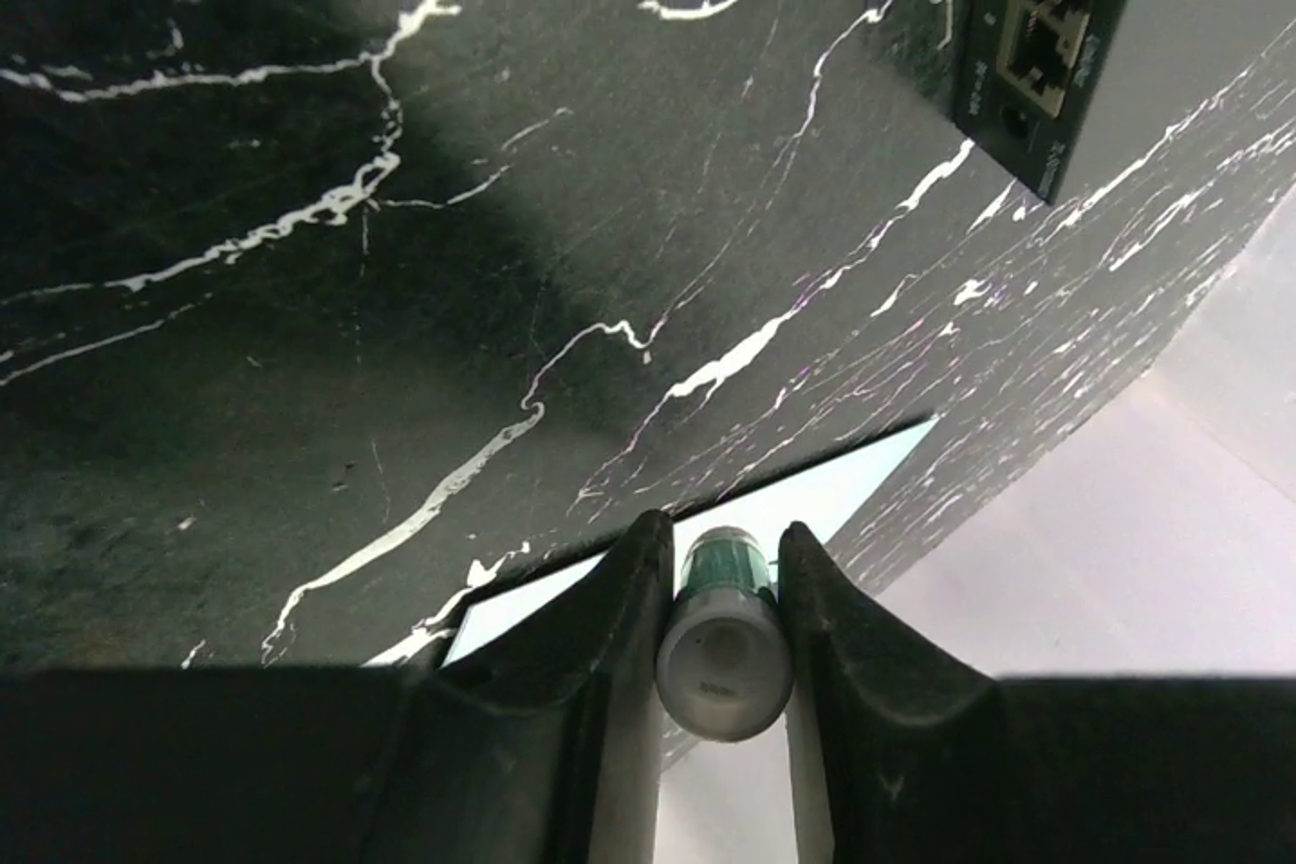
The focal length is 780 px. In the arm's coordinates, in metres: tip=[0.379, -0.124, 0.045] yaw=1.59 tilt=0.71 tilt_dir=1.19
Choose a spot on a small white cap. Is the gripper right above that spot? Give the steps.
Small white cap: pixel (721, 661)
Going straight down, the gripper lands at: (637, 424)
Error right in the picture ≈ -0.018 m, after correcting for the viewing angle (in raw pixels, the point is right of the landing spot)
Error up in the picture ≈ 0.024 m, after correcting for the viewing angle (in raw pixels, the point is below the landing spot)
Picture right, in the arm's axes = (cos(yaw), sin(yaw)) = (cos(1.59), sin(1.59)) = (-0.019, 1.000)
Picture up, in the arm's axes = (-sin(yaw), cos(yaw)) = (-1.000, -0.019)
Move = error right × picture right + error up × picture up = -0.018 × (-0.019, 1.000) + 0.024 × (-1.000, -0.019) = (-0.024, -0.018) m
Target = tip + move = (0.379, -0.124) + (-0.024, -0.018) = (0.355, -0.142) m
Distance to move = √((-0.024)² + (-0.018)²) = 0.030 m
Lined up (within 0.02 m)? 0.030 ≥ 0.02, so no
